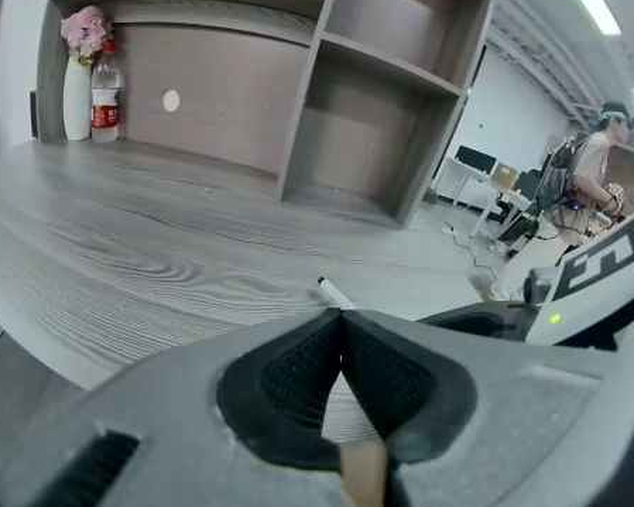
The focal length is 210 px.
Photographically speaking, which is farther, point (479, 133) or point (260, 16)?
point (479, 133)

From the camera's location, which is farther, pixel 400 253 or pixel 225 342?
pixel 400 253

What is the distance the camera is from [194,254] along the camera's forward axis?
0.733 ft

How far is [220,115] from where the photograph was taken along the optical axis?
1.223ft

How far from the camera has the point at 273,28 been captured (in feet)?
0.832

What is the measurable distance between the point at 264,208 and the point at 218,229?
0.300 feet

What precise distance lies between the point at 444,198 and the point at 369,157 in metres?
3.747

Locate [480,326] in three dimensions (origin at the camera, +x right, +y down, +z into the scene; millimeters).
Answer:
(123, 63, 139)

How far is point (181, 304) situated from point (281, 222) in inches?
7.05

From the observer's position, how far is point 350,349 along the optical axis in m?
0.109

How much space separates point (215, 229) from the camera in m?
0.263

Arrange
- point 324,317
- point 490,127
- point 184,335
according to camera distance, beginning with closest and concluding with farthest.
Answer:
1. point 324,317
2. point 184,335
3. point 490,127

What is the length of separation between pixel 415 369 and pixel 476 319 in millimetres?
124

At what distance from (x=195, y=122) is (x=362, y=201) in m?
0.413

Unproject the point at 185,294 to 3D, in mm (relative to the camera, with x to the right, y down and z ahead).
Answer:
(-120, 41, 186)

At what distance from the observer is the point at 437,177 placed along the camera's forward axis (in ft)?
10.469

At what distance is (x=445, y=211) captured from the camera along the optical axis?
9.616 feet

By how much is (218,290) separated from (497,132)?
15.219 feet

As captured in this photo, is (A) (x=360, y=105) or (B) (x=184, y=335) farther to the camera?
(A) (x=360, y=105)

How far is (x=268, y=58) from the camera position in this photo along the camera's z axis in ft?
0.985

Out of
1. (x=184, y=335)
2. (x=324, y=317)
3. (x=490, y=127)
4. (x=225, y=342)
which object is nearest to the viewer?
(x=225, y=342)

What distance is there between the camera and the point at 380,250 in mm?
323

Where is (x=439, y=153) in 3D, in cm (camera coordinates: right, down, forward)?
(21.8, -17.2, 31.1)
